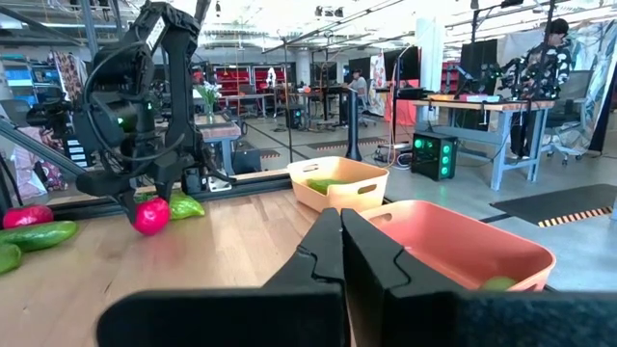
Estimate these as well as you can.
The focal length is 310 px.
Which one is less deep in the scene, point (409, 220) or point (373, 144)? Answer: point (409, 220)
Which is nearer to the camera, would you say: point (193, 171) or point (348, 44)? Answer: point (193, 171)
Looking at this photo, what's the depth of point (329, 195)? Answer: approximately 55.6 centimeters
